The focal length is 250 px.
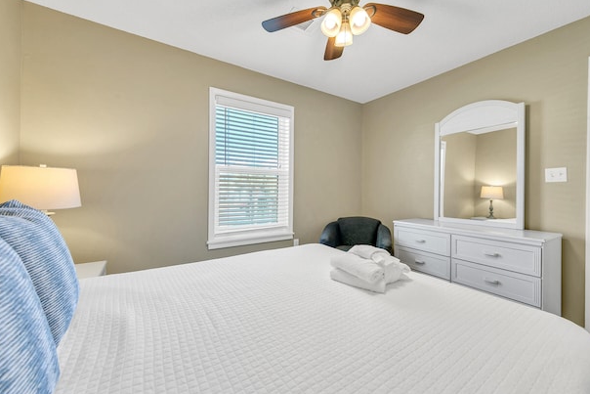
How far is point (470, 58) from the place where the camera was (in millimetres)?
2499

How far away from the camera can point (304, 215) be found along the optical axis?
3.16 metres

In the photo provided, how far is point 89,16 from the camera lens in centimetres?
190

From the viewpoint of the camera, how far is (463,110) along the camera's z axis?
2629 mm

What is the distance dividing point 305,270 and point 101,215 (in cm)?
172

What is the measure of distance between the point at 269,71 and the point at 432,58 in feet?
5.44

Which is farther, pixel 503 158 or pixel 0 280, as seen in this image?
pixel 503 158

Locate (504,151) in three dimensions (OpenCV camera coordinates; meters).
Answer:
(1.92, -0.42, 2.33)

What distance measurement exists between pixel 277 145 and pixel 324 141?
2.38 feet

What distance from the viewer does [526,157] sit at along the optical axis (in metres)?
2.23

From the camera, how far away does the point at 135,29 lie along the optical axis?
2060mm

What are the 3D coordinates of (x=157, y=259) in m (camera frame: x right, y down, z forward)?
(-1.25, 0.57, 2.22)

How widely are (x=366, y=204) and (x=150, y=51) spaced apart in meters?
3.14

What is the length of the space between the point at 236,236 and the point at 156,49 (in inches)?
74.5

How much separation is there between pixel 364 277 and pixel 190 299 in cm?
83

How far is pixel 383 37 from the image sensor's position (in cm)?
214

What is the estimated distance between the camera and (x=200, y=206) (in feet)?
8.00

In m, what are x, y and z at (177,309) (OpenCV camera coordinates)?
(-0.49, 0.47, 1.02)

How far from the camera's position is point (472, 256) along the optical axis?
2.18 metres

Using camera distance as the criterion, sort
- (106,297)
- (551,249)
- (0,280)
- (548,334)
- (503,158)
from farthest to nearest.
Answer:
(503,158) > (551,249) > (106,297) > (548,334) > (0,280)

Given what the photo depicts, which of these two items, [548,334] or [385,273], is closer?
[548,334]

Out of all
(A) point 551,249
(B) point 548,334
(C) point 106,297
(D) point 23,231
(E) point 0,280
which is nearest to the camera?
(E) point 0,280

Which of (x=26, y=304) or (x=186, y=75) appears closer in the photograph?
(x=26, y=304)
